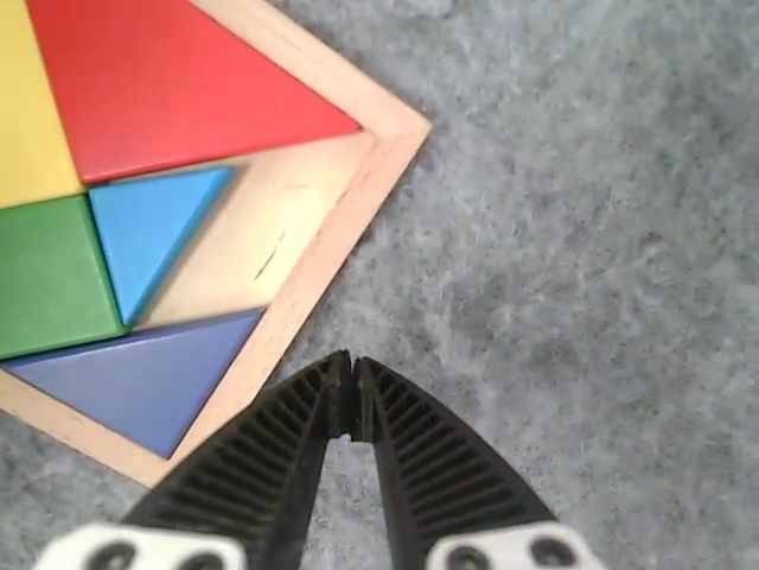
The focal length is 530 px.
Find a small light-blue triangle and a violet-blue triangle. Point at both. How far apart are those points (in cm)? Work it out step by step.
Small light-blue triangle: pixel (148, 233), depth ≈ 13.3 cm
Violet-blue triangle: pixel (142, 380), depth ≈ 14.0 cm
Offset in the image plane ≈ 3.8 cm
Depth offset = 14.0 − 13.3 = 0.7 cm
Straight-line distance = √(offset in the image plane² + depth offset²) = √(3.8² + 0.7²) = 3.9 cm
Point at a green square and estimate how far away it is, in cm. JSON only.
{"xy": [46, 273], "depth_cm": 13.3}
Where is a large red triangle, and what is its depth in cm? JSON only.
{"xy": [178, 82], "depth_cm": 12.5}
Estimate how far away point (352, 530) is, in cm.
16.0
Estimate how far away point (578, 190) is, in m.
0.146
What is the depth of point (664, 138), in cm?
14.6
